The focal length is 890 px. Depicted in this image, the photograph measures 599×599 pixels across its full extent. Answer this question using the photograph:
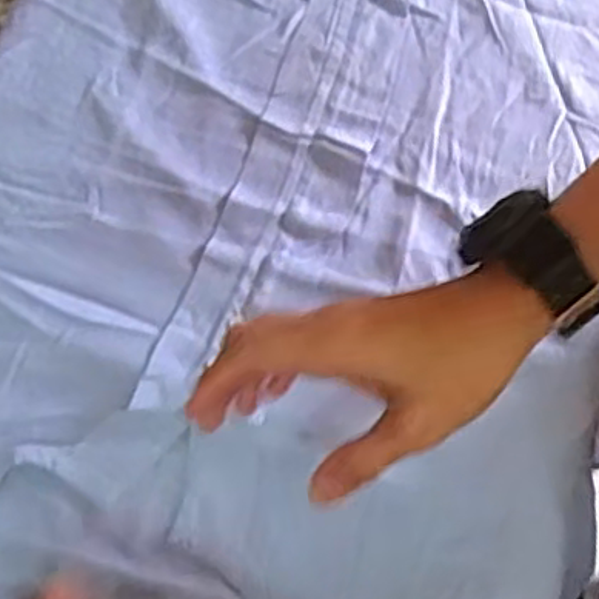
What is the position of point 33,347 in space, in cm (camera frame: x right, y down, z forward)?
(-16.6, 2.9, 56.5)

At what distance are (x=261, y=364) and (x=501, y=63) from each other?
1.155 feet

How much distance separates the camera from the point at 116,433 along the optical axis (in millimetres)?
544

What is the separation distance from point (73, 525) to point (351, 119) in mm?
320

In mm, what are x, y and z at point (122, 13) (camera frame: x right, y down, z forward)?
(-132, -213, 653)

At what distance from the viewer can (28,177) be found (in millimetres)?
608

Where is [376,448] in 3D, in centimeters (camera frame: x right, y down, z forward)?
(3.3, 6.4, 39.1)

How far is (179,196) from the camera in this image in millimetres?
599

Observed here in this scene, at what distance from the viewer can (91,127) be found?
24.30 inches

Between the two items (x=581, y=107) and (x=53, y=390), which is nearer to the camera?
(x=53, y=390)

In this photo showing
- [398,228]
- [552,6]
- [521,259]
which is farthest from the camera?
[552,6]

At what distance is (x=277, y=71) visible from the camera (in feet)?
2.087

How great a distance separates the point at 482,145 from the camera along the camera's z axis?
2.016 feet

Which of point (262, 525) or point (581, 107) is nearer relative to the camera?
point (262, 525)

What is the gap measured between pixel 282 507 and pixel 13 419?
0.171 m

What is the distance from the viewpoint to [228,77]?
63.4 centimetres

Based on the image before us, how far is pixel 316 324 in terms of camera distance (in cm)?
40.1

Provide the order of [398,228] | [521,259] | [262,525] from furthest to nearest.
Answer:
[398,228]
[262,525]
[521,259]

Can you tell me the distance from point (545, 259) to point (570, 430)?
7.93 inches

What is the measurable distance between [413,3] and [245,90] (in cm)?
14.4

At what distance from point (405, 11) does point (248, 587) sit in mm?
413

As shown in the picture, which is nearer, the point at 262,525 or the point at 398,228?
the point at 262,525

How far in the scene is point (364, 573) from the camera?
0.520 metres
